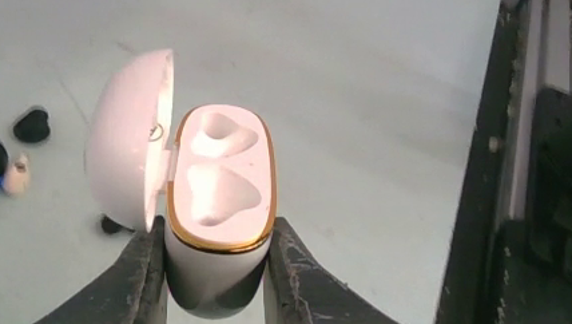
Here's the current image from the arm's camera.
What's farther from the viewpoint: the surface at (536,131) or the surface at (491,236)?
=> the surface at (536,131)
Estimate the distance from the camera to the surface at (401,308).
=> 33.0 centimetres
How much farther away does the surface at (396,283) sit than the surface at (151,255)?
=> 22.9 centimetres
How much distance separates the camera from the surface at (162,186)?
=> 11.7 centimetres
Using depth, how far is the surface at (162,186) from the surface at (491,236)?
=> 32.3 centimetres
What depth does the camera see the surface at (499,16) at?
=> 62.0 centimetres
